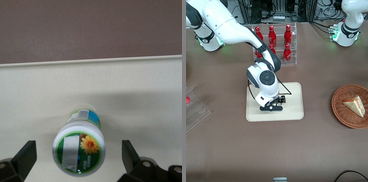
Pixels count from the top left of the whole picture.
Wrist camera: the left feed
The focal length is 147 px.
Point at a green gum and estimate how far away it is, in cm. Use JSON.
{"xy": [79, 150], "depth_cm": 14.5}
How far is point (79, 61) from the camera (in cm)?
21.4
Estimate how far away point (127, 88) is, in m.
0.221
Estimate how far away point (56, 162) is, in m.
0.147
